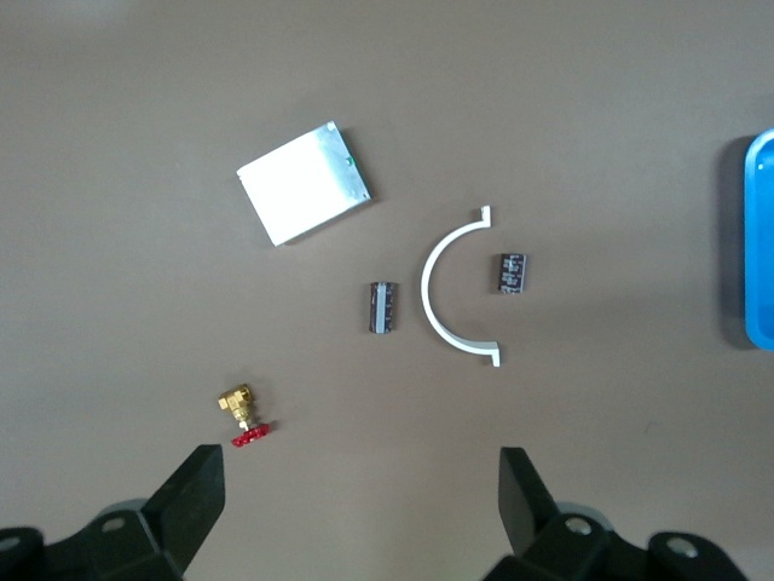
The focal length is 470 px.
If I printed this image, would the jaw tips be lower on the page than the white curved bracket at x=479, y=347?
yes
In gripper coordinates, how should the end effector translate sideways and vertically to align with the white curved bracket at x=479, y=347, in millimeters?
121 to the right and 41 down
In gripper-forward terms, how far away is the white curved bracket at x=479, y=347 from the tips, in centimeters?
42.4
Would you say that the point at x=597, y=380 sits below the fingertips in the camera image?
no
